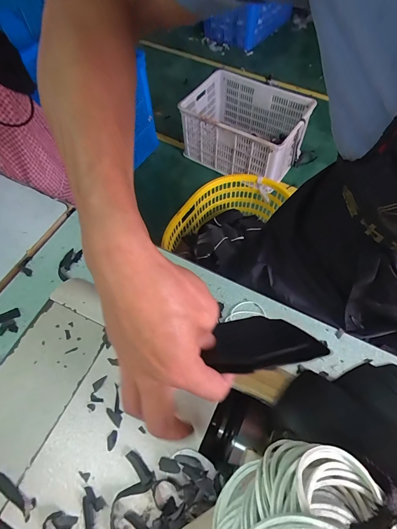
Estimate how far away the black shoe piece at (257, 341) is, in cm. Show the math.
Edges: (206, 365), (322, 342)
Physical span ≈ 10.3 cm
Apparent span = √((322 − 206)² + (365 − 342)²) = 118 px
Focal length ≈ 300 px
Depth = focal length × physical span / apparent span = 300 × 10.3 / 118 = 26.2 cm
